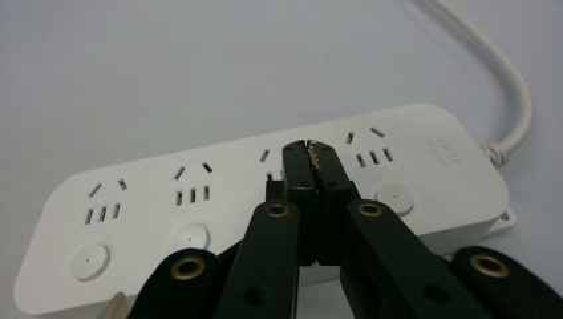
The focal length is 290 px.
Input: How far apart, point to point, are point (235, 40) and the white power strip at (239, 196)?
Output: Looks like 19.3 cm.
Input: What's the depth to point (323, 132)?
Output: It's about 14.3 cm away.
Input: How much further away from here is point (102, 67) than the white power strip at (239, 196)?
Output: Something like 14.2 cm.
